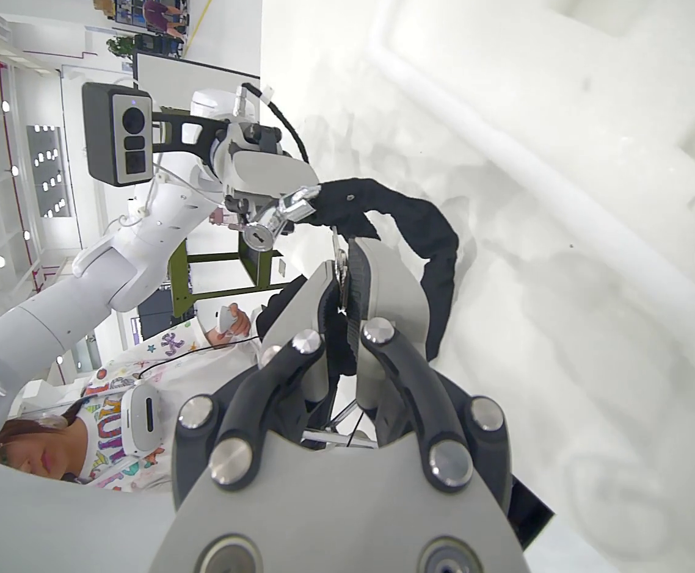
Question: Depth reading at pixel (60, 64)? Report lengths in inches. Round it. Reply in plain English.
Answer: Pixel (60, 64) sits about 169 inches away.

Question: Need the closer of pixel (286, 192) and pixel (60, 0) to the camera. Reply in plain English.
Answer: I'd say pixel (286, 192).

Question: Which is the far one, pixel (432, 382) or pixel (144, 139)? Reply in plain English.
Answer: The more distant is pixel (144, 139).

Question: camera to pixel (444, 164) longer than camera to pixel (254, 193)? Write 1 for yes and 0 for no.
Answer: 1

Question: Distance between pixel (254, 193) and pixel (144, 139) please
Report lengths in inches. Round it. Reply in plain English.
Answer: approx 4 inches

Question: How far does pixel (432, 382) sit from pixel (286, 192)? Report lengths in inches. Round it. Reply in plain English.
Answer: Close to 6 inches.

